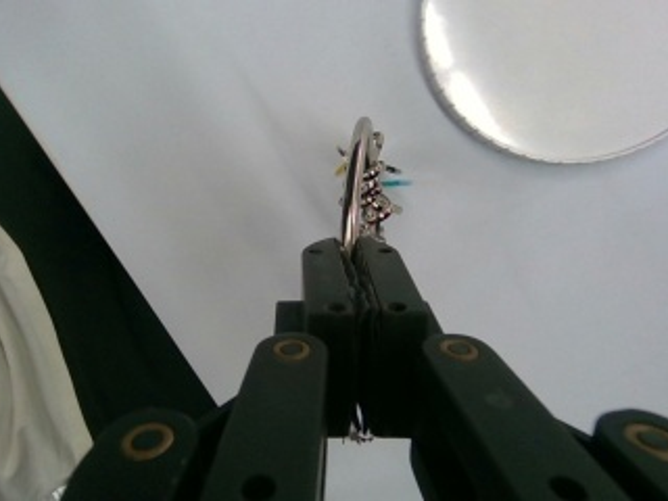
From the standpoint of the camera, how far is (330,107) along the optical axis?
27.8 cm

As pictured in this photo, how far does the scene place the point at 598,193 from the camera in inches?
10.84

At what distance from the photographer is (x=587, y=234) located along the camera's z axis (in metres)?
0.280

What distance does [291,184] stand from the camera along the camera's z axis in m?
0.289

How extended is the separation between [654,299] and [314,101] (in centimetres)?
23.9

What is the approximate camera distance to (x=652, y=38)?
253 millimetres

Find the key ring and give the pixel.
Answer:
(358, 188)

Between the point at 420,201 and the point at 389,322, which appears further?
the point at 420,201

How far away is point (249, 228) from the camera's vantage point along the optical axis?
296 mm

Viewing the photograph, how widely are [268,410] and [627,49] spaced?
0.288 metres

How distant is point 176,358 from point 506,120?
316 millimetres

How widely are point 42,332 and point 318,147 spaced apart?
308 millimetres

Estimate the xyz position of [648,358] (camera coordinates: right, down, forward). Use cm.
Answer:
(19.5, 6.7, 29.2)

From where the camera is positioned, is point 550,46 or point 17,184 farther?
point 17,184

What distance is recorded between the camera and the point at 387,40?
0.881 feet

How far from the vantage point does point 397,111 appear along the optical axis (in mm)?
275

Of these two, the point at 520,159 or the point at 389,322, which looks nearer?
the point at 389,322

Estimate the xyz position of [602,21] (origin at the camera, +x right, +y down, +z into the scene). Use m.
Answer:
(0.145, -0.124, 0.252)
